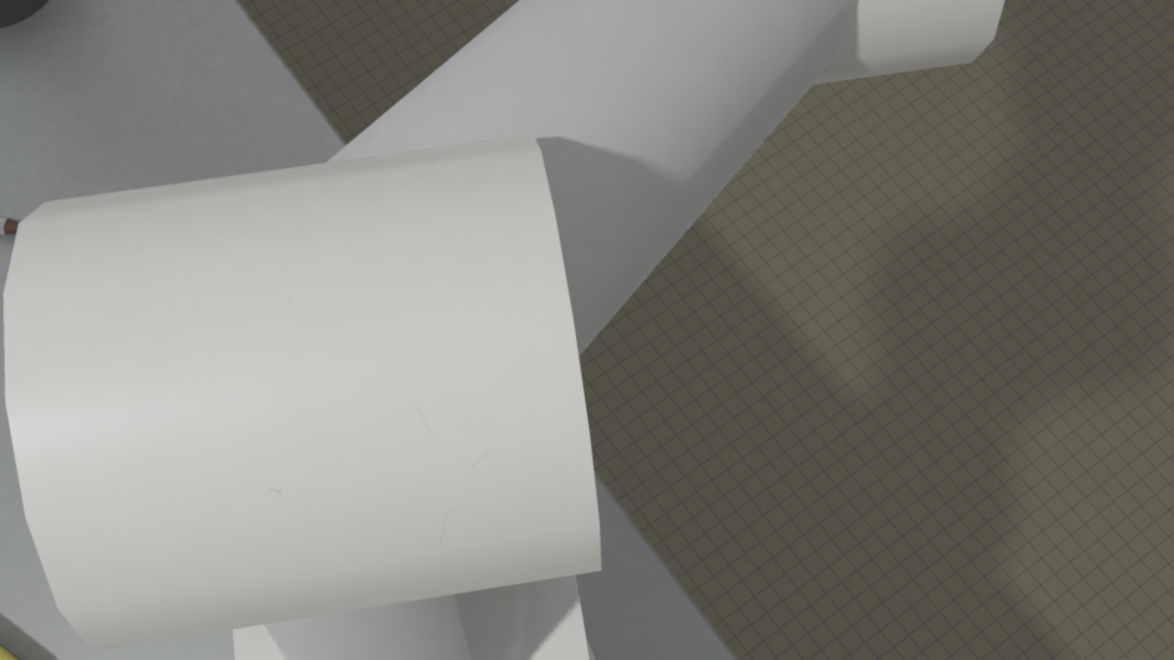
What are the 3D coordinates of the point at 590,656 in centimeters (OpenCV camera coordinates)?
(0.1, 15.2, 68.0)

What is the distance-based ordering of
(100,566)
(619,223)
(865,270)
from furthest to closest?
1. (865,270)
2. (619,223)
3. (100,566)

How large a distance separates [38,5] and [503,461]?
0.656 m

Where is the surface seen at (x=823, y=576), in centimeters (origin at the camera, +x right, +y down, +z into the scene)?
(23.3, 24.3, 144.6)

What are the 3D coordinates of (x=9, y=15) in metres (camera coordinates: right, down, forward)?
(-0.329, -0.180, 0.836)

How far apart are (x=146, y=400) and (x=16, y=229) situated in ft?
1.783

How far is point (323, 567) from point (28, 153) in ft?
1.913

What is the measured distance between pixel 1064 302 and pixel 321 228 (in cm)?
137.0

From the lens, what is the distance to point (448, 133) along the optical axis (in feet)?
1.164

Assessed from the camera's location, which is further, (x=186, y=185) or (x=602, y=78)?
(x=602, y=78)

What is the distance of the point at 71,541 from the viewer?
299 mm

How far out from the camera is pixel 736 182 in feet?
5.286

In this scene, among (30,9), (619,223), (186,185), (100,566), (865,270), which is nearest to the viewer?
(100,566)

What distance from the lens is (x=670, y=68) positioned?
39.2 centimetres

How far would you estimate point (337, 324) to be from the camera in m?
0.300

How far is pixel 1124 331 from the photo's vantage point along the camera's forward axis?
1.548m

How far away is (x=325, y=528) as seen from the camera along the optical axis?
0.306m

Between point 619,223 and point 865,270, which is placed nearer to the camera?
point 619,223

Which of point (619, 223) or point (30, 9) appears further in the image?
point (30, 9)

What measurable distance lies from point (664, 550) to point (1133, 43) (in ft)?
2.658

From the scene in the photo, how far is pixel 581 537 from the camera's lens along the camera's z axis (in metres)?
0.319

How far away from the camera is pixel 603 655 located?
0.713m

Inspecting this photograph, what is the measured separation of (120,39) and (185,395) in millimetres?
606
